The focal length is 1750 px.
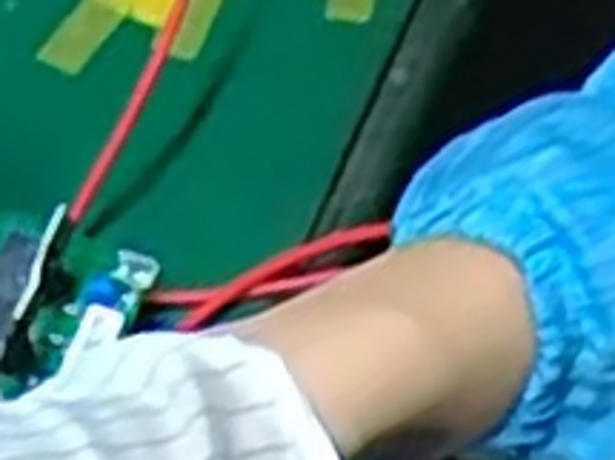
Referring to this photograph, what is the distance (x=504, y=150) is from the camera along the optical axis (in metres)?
0.411

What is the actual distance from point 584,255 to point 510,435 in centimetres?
4.7

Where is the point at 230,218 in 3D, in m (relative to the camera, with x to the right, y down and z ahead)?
(-0.022, -0.003, 0.508)

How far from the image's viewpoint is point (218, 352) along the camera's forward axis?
0.341m

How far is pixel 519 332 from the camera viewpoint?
1.264ft

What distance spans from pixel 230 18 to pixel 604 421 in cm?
21.2

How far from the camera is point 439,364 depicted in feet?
1.208

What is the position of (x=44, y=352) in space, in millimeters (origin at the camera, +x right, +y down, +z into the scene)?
(-68, 32, 453)

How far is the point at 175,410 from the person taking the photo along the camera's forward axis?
0.332 meters

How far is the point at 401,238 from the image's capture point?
0.415m

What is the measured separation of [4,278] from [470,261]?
131mm

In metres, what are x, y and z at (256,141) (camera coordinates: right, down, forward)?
(-0.016, -0.027, 0.528)

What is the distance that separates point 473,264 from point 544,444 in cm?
4.9

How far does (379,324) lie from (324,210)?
13.8 centimetres

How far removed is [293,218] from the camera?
51.3 cm

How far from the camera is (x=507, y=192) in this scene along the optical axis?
0.399 m

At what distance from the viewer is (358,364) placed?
36.1 centimetres

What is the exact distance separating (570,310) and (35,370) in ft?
0.471
